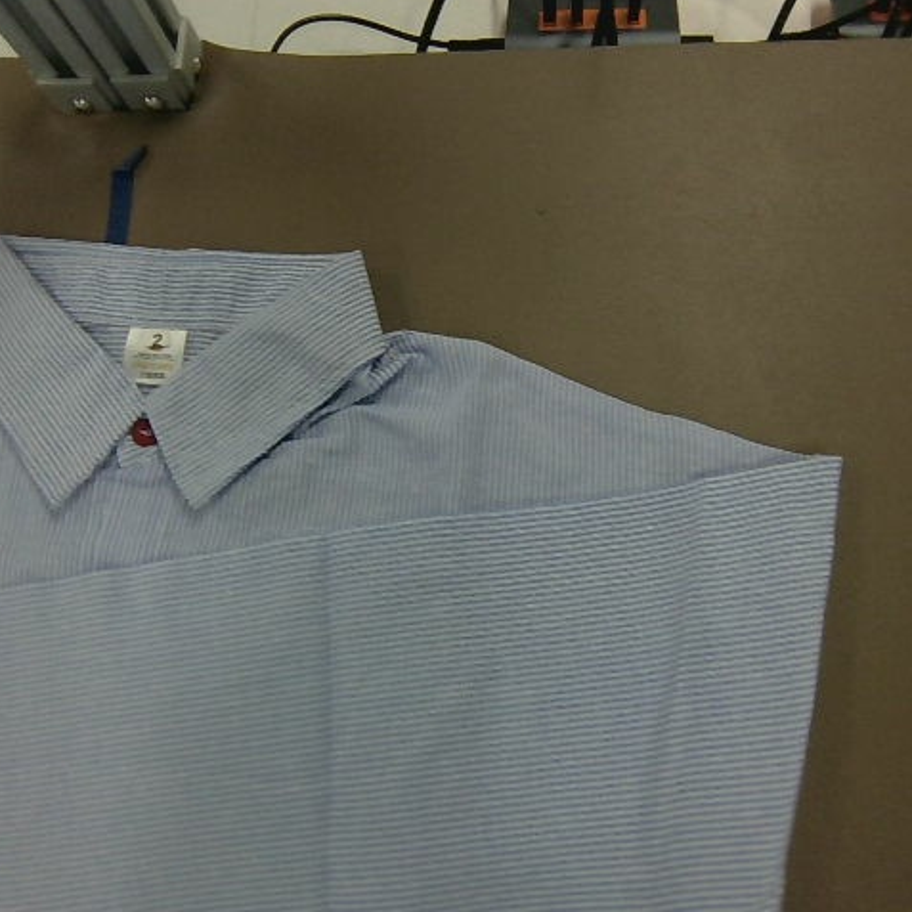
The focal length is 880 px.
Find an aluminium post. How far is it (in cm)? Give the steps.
Position in the image: (86, 52)
Endpoints: (16, 53), (201, 53)
Size in pixels = 201 - 16 = 185 px
Actual size: about 7.4 cm
Depth = focal length * actual size / size in pixels = 880 * 7.4 / 185 = 35.2 cm
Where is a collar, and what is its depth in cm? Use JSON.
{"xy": [163, 377], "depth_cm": 36.9}
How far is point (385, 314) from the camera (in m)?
0.37
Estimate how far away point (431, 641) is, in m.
0.33
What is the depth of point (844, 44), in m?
0.38
